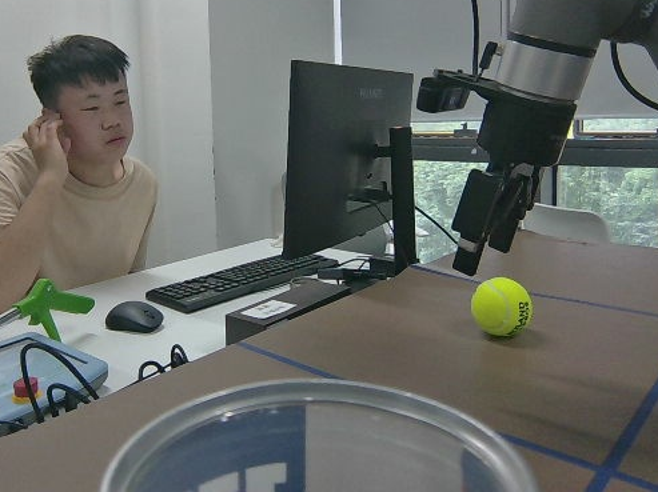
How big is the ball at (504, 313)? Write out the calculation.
Real span ~ 6.6 cm
Edges: (488, 280), (515, 334)
Span in the image = sqrt((515 - 488)**2 + (334 - 280)**2) = 60 px
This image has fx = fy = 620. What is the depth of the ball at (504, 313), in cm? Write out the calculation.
Distance from the camera = focal length * real span / span in the image = 620 * 6.6 / 60 = 68.2 cm
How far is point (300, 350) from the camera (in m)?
0.704
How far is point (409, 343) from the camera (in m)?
0.713
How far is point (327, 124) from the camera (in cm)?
102.4
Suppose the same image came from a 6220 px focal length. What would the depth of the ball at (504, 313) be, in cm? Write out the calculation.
Distance from the camera = focal length * real span / span in the image = 6220 * 6.6 / 60 = 684.2 cm
